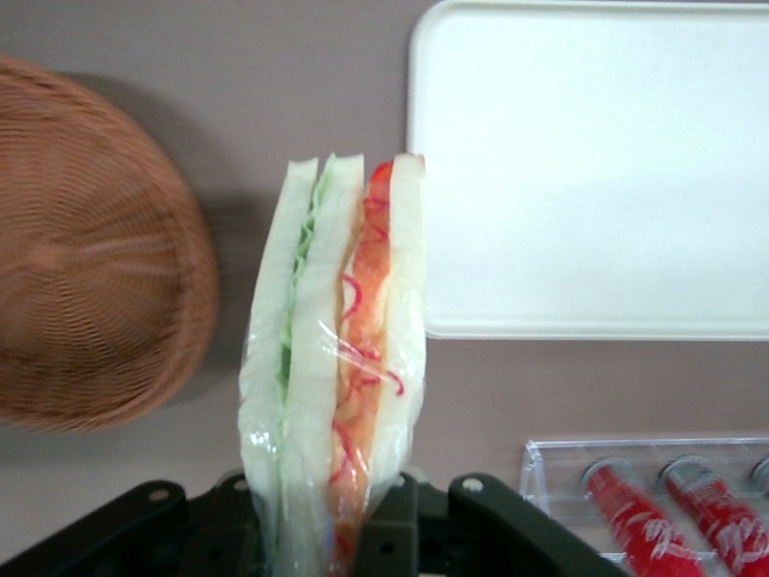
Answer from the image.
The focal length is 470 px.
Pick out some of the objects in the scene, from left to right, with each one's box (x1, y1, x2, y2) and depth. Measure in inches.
brown wicker basket: [0, 56, 217, 432]; 15.9 in
white tray: [409, 1, 769, 340]; 15.1 in
clear plastic container: [519, 438, 769, 577]; 19.4 in
red soda can: [583, 458, 705, 577]; 14.8 in
red soda can: [660, 457, 769, 577]; 15.0 in

